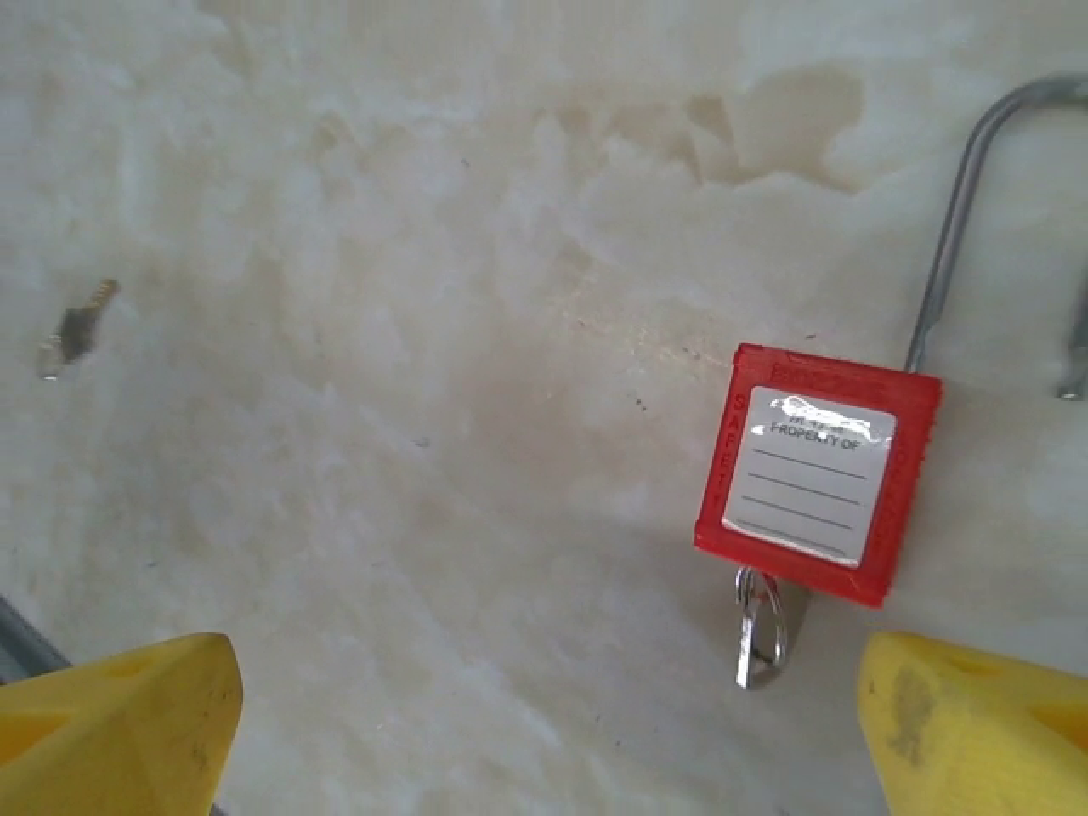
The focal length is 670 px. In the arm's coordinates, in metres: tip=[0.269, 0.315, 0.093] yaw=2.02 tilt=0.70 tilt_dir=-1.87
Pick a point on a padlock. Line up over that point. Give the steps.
Padlock: pixel (821, 437)
Going straight down, the gripper lands at: (719, 563)
Gap right in the picture ~ 0.026 m
Gap up in the picture ~ 0.031 m
Picture right, in the arm's axes = (cos(yaw), sin(yaw)) = (cos(2.02), sin(2.02)) = (-0.434, 0.901)
Picture up, in the arm's axes = (-sin(yaw), cos(yaw)) = (-0.901, -0.434)
Move = gap right * picture right + gap up * picture up = 0.026 * (-0.434, 0.901) + 0.031 * (-0.901, -0.434) = (-0.039, 0.010) m
Target = tip + move = (0.269, 0.315) + (-0.039, 0.010) = (0.230, 0.325) m
Distance to move = sqrt((-0.039)**2 + 0.010**2) = 0.040 m
Lined up to begin with (within 0.02 m)? 0.040 >= 0.02, so no
